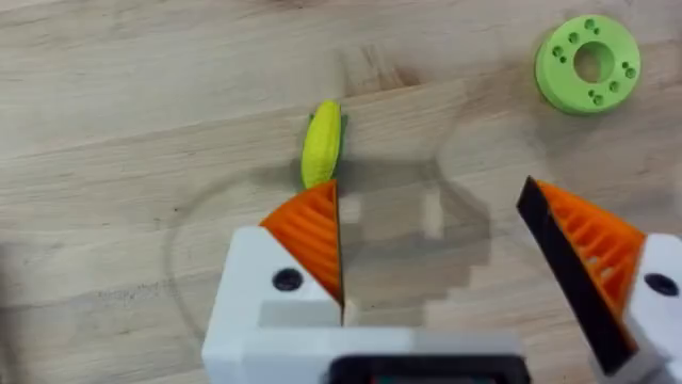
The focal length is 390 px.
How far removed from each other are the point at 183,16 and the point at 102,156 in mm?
91

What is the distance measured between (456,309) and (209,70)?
0.631 ft

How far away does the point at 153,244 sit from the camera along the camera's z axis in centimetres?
21.2

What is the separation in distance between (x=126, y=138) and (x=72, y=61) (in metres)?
0.054

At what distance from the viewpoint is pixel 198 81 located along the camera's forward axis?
220 millimetres

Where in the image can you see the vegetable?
[322, 144]

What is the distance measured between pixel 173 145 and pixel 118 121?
33 millimetres

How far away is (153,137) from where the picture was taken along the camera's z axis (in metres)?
0.217

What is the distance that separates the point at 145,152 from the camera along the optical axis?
0.708ft

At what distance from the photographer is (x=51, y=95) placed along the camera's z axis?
0.217m

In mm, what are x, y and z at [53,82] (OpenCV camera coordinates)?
(-160, -64, 218)

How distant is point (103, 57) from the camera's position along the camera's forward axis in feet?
0.720

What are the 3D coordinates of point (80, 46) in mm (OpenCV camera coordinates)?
(-146, -85, 220)

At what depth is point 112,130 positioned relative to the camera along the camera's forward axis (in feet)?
0.710

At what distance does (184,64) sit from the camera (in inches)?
8.68
